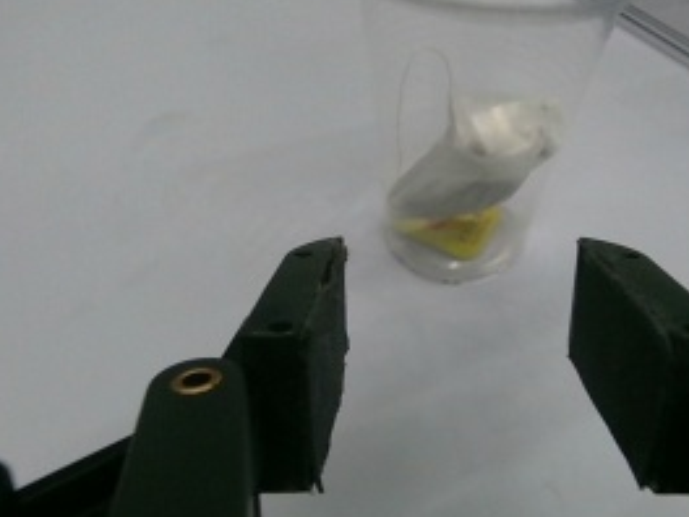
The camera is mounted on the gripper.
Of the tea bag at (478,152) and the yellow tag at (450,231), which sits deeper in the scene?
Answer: the yellow tag
